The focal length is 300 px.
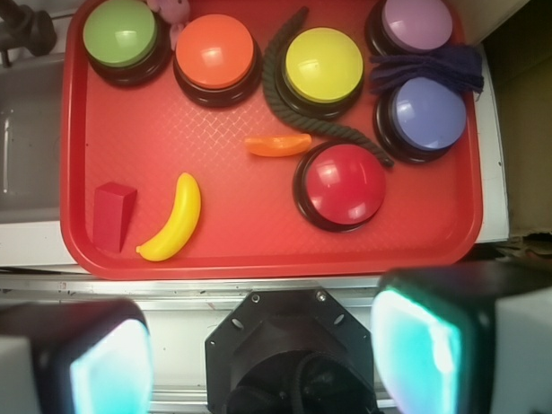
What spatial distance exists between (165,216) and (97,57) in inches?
6.53

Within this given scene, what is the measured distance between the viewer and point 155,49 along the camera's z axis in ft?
0.91

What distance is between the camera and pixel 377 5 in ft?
0.97

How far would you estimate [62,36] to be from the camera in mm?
295

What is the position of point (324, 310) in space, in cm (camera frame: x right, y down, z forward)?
(4.4, 9.3, 26.7)

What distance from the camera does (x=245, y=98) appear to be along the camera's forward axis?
0.30 m

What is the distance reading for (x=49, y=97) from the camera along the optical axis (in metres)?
0.30

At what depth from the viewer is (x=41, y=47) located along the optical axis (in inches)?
11.31

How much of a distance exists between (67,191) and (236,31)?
0.22 m

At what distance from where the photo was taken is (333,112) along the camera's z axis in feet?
0.97

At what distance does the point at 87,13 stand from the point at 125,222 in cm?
22.2

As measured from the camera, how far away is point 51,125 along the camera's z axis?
29.9 cm

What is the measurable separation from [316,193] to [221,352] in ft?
0.54

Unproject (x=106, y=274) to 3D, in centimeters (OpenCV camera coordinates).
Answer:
(-16.2, 6.4, 27.1)

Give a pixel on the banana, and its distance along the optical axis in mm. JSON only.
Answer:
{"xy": [172, 217], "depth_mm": 274}
